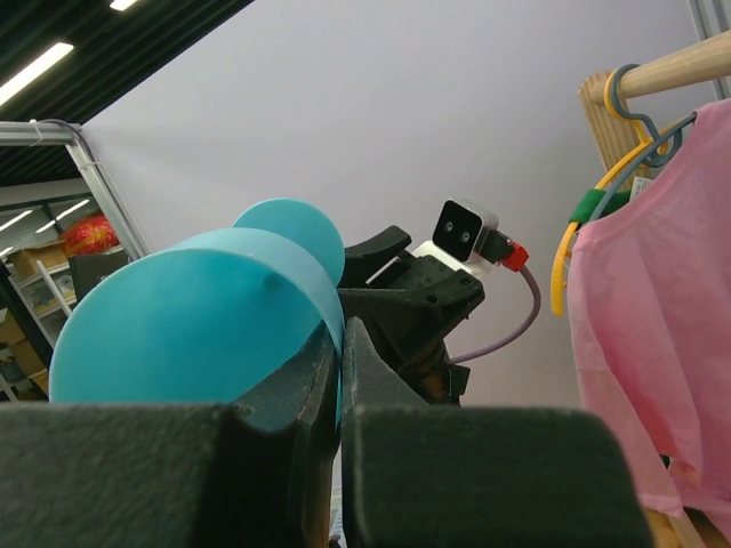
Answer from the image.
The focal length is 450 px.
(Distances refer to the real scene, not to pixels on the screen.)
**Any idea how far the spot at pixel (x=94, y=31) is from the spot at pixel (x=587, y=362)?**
3030 millimeters

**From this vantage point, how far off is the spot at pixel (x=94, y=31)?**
2473 millimeters

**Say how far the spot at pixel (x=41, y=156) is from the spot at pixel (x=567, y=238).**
4576 millimeters

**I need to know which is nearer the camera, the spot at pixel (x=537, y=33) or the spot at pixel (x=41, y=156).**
the spot at pixel (x=537, y=33)

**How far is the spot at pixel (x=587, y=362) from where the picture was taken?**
459 millimeters

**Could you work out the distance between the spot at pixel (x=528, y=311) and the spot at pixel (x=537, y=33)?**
437 millimeters

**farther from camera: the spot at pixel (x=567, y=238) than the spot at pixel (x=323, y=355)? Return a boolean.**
true

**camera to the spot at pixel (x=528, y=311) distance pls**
773 millimeters

